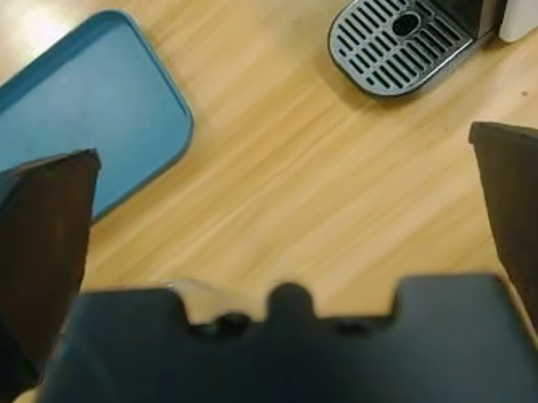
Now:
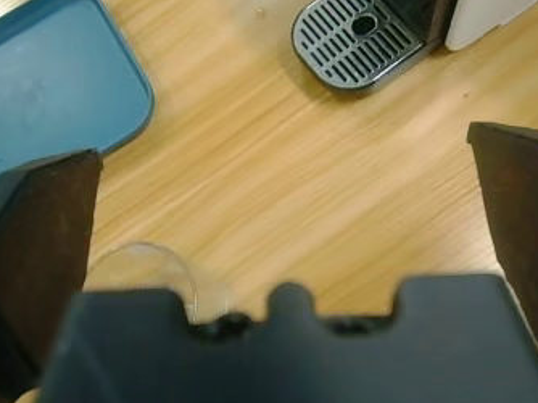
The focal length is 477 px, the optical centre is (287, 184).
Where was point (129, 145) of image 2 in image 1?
[171, 170]
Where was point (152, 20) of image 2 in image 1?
[188, 38]
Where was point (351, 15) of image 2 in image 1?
[392, 15]
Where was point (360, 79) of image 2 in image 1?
[404, 84]
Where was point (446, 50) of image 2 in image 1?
[502, 43]
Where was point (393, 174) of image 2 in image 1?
[448, 185]
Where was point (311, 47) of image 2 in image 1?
[349, 54]
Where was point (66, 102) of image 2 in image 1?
[110, 129]
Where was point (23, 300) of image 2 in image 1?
on the gripper
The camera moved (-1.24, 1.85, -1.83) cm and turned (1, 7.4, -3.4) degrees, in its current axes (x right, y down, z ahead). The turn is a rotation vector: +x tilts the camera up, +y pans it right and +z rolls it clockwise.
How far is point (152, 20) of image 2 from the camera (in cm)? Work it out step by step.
Match in image 1: (188, 38)
Lens distortion: small
With the camera's turn undone = (188, 38) rotated by (-1, -7.4, 3.4) degrees = (131, 35)
Shift in x = 131 − 152 = -21 px
Pixels from centre = 131 − 287 = -156 px
Depth = (focal length × move right − pixels from centre × move ahead) ÷ shift = (477 × (-1.24) − (-156) × (-1.83)) ÷ (-21) = (-591.48 − 285.48) ÷ (-21) = -876.96 ÷ (-21) = 41.8 cm
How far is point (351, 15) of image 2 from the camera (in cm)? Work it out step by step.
Match in image 1: (392, 15)
Lens distortion: small
With the camera's turn undone = (392, 15) rotated by (-1, -7.4, 3.4) degrees = (338, 32)
Shift in y = 32 − 15 = 17 px
Pixels from centre = 32 − 184 = -152 px
Depth = (focal length × move down − pixels from centre × move ahead) ÷ shift = (477 × 1.85 − (-152) × (-1.83)) ÷ 17 = (882.45 − 278.16) ÷ 17 = 604.29 ÷ 17 = 35.5 cm
